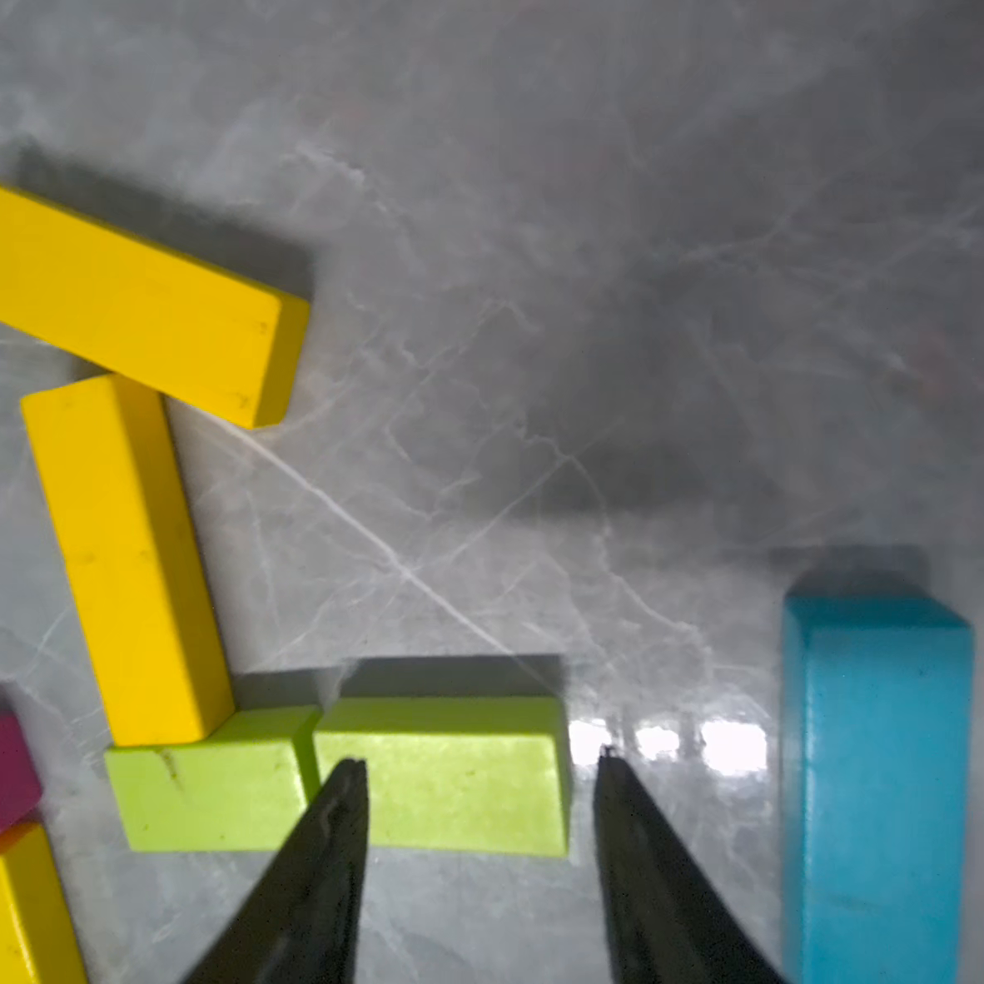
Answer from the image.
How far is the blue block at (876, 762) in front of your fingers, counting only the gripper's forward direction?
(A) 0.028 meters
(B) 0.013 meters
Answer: (B) 0.013 meters
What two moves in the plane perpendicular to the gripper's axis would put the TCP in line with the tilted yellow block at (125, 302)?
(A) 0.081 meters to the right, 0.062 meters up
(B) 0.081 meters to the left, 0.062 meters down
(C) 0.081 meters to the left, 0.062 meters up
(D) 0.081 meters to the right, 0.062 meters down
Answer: (C) 0.081 meters to the left, 0.062 meters up
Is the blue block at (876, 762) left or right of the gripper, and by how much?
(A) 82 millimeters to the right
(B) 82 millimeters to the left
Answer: (A) 82 millimeters to the right
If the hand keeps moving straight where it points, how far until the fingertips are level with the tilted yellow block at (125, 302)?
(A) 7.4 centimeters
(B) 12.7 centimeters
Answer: (A) 7.4 centimeters
